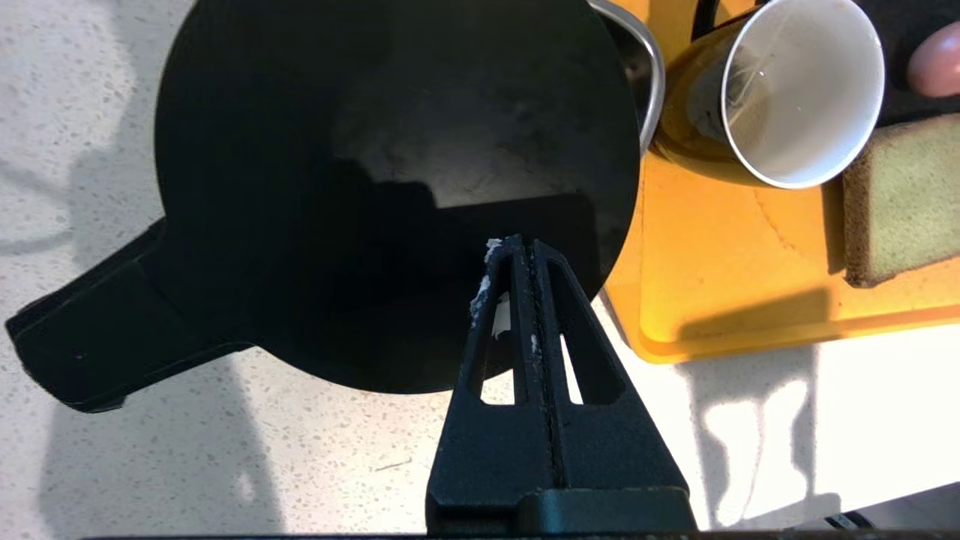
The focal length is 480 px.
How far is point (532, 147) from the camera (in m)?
0.119
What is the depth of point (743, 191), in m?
0.344
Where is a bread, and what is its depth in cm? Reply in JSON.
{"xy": [899, 194], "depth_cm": 32.4}
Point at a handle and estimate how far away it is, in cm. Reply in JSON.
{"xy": [89, 345], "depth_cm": 11.9}
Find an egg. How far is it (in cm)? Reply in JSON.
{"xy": [938, 60], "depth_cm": 30.1}
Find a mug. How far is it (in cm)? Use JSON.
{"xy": [795, 97], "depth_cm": 26.4}
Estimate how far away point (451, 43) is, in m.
0.110
